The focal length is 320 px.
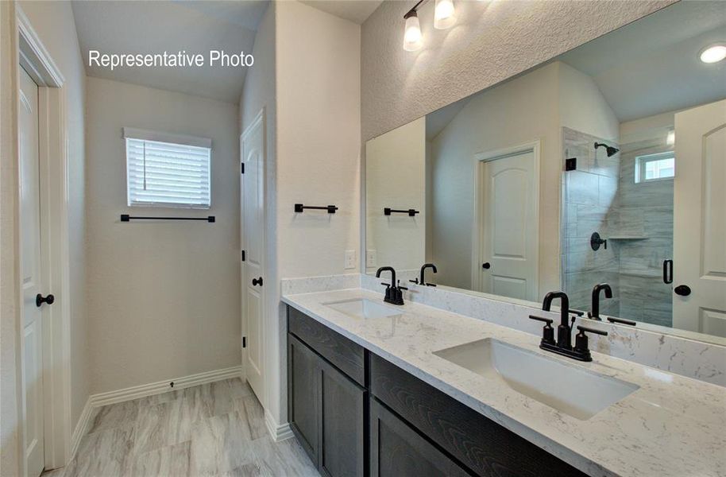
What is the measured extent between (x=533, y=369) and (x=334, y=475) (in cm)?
100

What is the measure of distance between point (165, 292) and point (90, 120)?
1371 millimetres

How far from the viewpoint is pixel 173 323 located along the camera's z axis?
2.63 meters

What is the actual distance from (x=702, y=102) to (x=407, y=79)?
1.30 metres

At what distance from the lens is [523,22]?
1.25m

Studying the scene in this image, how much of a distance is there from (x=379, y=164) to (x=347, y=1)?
102 cm

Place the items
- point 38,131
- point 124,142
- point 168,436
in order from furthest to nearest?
1. point 124,142
2. point 168,436
3. point 38,131

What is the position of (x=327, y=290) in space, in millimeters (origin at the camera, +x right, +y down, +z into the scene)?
(-230, 339, 2082)

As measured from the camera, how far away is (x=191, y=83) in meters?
2.55

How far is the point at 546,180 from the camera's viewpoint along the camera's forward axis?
122 cm

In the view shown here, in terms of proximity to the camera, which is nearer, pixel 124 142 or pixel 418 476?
pixel 418 476

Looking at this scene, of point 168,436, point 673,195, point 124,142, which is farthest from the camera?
point 124,142

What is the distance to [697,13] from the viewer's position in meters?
0.88

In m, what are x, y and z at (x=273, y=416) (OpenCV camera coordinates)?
(-0.57, 1.13, 2.03)

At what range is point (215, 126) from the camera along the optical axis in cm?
276

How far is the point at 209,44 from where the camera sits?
234cm

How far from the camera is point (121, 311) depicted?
8.02ft

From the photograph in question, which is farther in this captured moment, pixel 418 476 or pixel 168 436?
pixel 168 436

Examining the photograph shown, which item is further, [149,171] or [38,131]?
[149,171]

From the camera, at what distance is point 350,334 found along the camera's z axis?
125 centimetres

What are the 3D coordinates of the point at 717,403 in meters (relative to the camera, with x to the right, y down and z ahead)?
(0.82, 0.38, 0.74)

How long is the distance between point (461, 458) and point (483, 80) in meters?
1.42

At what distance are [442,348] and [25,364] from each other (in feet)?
6.21
